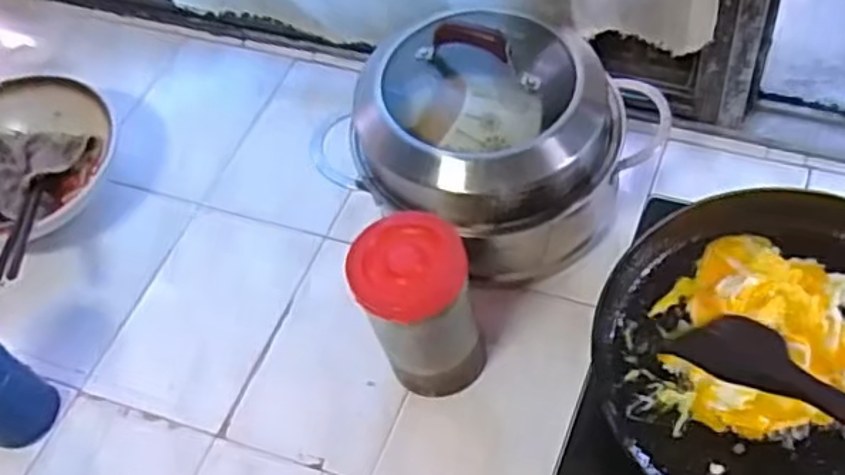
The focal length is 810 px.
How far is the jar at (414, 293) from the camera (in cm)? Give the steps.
Edge pixels: (394, 213), (431, 396)
True size ~ 15.4 cm
Size in the image = sqrt((431 - 394)**2 + (396 - 213)**2) = 187 px
Depth = focal length * true size / size in the image = 810 * 15.4 / 187 = 66.7 cm
